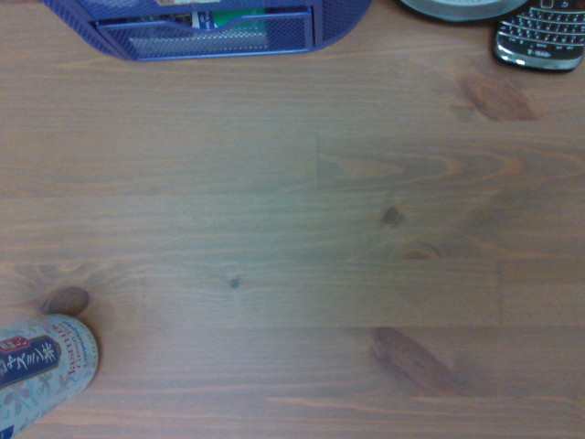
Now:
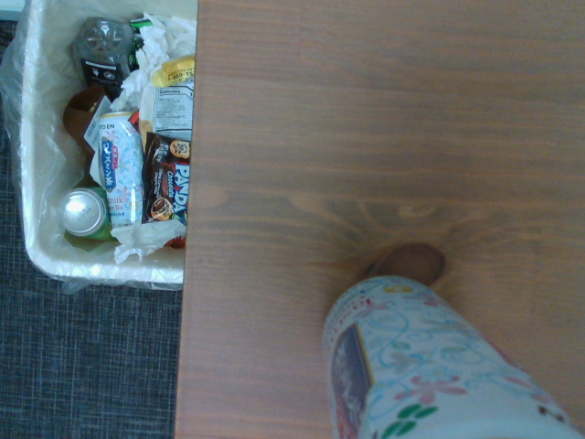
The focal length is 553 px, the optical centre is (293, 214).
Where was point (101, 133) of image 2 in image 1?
hidden
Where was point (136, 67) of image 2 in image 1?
hidden
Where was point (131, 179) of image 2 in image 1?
hidden
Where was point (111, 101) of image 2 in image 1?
hidden
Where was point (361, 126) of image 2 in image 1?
[32, 220]
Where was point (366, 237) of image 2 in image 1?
[40, 286]
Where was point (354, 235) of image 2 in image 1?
[32, 285]
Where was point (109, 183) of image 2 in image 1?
hidden
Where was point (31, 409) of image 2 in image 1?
out of view
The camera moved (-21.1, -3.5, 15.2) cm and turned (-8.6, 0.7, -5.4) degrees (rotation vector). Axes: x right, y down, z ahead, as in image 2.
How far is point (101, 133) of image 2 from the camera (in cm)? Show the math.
Match in image 1: hidden, so can't triangulate
Depth ≈ 67.2 cm
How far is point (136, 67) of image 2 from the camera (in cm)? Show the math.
Match in image 1: hidden, so can't triangulate
Depth ≈ 67.5 cm
